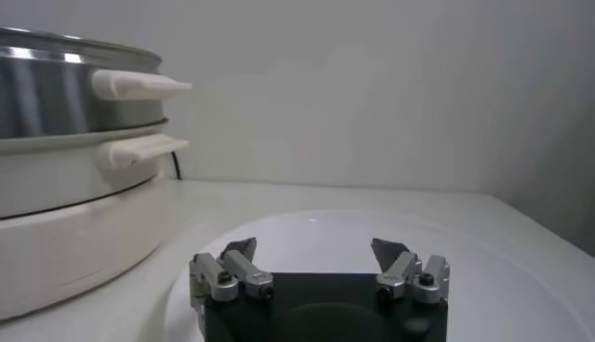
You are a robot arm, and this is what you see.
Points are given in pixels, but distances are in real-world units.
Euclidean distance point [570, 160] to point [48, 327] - 787 mm
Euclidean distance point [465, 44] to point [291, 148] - 365 mm
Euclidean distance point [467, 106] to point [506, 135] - 93 mm
